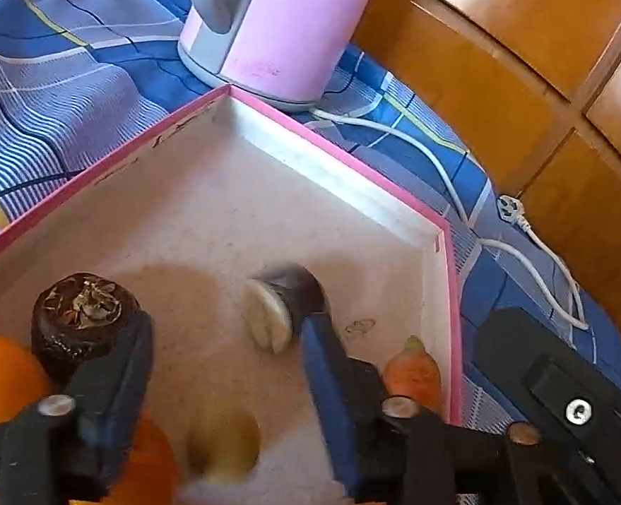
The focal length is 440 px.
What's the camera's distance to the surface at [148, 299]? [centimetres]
It's roughly 16.8 centimetres from the lens.
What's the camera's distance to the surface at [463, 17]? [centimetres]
It's roughly 43.7 centimetres from the lens.
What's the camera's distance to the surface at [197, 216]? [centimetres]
It's roughly 21.7 centimetres from the lens.
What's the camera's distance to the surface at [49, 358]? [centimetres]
It's roughly 11.1 centimetres from the lens.
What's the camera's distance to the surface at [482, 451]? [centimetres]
It's roughly 7.5 centimetres from the lens.
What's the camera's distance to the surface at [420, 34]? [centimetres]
It's roughly 46.5 centimetres from the lens.
